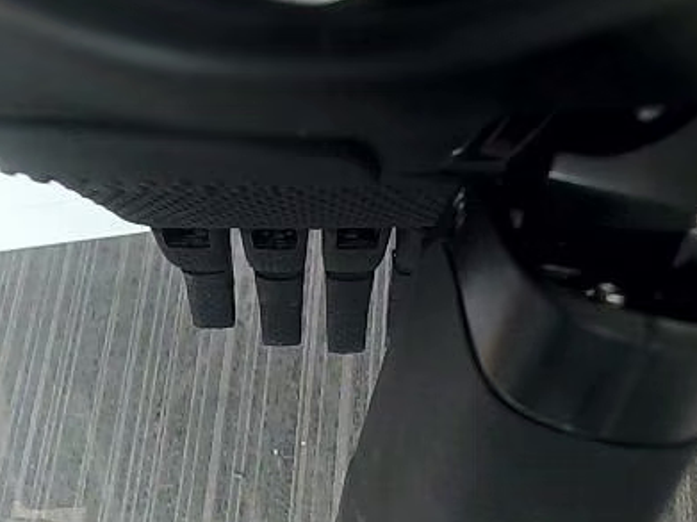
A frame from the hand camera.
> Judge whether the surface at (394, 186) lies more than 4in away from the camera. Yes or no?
no
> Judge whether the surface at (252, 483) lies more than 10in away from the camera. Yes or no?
yes
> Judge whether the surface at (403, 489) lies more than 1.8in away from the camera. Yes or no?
yes
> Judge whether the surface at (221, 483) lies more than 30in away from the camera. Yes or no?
no
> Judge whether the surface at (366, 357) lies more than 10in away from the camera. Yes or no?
yes
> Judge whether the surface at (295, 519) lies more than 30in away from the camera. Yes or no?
no
